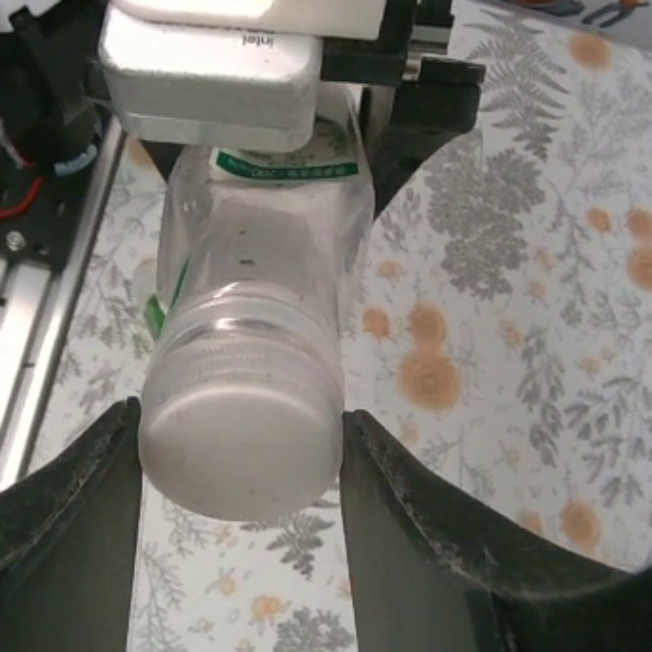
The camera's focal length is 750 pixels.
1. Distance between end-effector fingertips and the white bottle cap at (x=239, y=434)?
0.5 in.
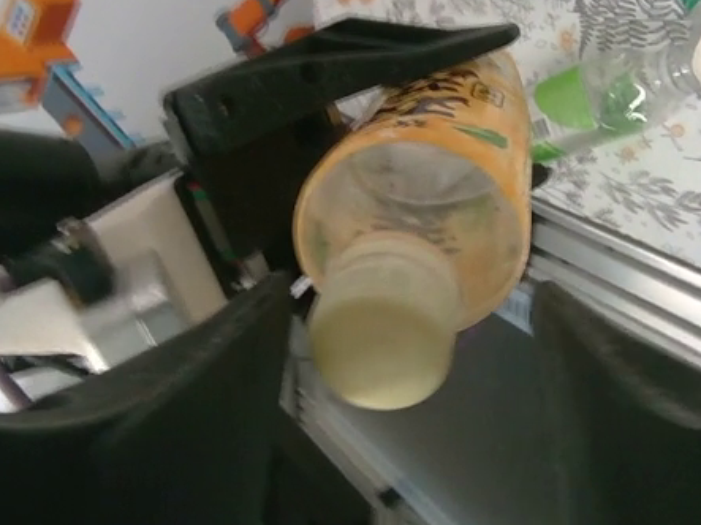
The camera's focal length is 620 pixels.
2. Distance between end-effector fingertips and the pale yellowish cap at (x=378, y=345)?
1.1 in.
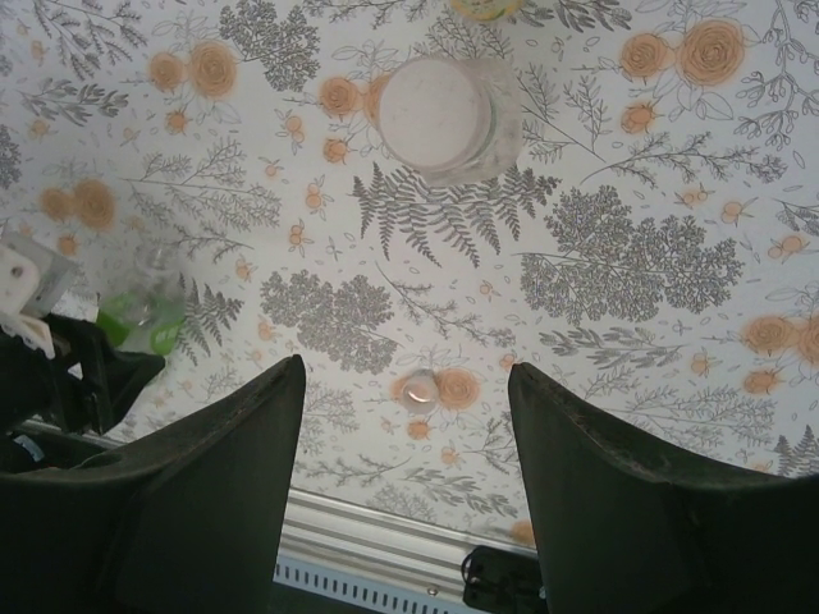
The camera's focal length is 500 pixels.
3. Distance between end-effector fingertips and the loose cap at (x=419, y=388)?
11.4 in.
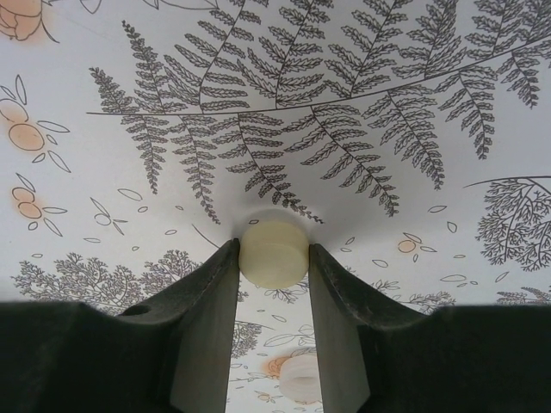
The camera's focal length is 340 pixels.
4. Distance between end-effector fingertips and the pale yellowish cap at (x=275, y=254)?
0.4 in.
